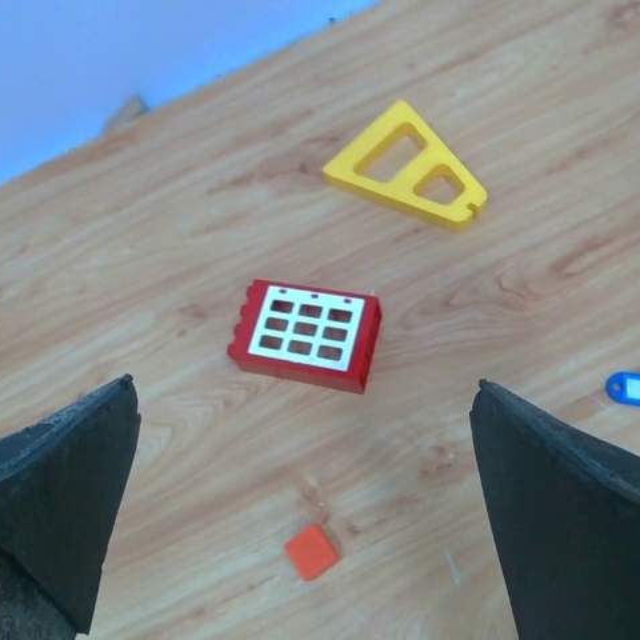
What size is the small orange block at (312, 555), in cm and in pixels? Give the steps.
Real size ~ 2.7 cm
Edges: (298, 533), (323, 571)
Size in the image = sqrt((323 - 298)**2 + (571 - 533)**2) = 45 px
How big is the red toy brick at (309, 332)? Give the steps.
Real size ~ 9.9 cm
Edges: (241, 319), (374, 346)
Size in the image = sqrt((374 - 241)**2 + (346 - 319)**2) = 136 px
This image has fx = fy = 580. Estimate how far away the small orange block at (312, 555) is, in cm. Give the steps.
Distance = focal length * real size / size in the image = 580 * 2.7 / 45 = 34.8 cm
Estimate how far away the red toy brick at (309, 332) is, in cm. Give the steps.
Distance = focal length * real size / size in the image = 580 * 9.9 / 136 = 42.2 cm
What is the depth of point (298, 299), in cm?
41.9
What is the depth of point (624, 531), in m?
0.079
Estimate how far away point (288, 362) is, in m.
0.402
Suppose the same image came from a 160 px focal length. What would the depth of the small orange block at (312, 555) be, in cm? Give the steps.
Distance = focal length * real size / size in the image = 160 * 2.7 / 45 = 9.6 cm
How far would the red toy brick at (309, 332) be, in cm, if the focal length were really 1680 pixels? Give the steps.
Distance = focal length * real size / size in the image = 1680 * 9.9 / 136 = 122.3 cm
